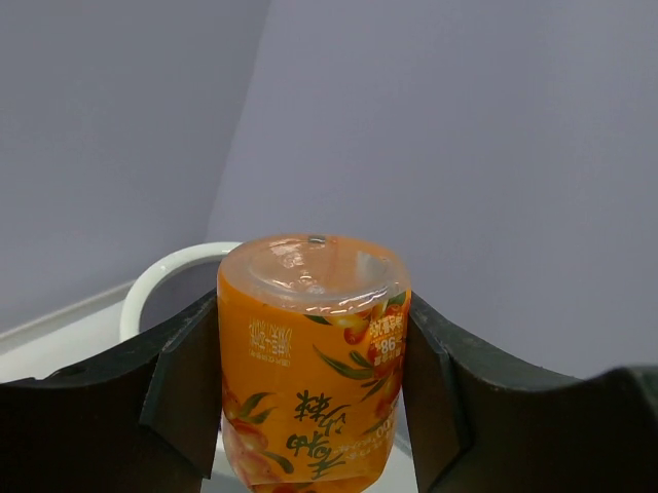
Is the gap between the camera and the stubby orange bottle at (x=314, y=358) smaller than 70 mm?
no
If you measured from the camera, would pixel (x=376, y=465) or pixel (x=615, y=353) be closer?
pixel (x=376, y=465)
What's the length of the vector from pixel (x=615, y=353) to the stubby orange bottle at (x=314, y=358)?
530 mm
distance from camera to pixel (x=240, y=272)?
115 mm
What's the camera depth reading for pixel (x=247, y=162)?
706 mm
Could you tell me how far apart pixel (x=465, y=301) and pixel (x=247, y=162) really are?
429 mm
